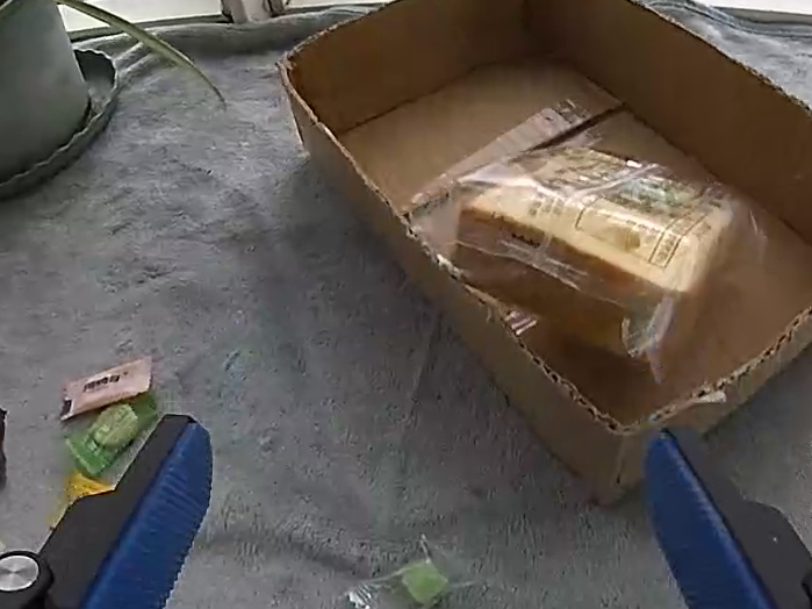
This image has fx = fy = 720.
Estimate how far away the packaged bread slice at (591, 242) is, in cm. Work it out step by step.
Physical span ≈ 8.3 cm
Edges: (462, 195), (705, 284)
Span in the image = √((705 − 462)² + (284 − 195)²) = 259 px
Distance from the camera = focal length × physical span ÷ span in the image = 720 × 8.3 ÷ 259 = 23.1 cm
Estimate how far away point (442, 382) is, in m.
0.284
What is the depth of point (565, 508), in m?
0.242
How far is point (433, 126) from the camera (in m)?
0.384
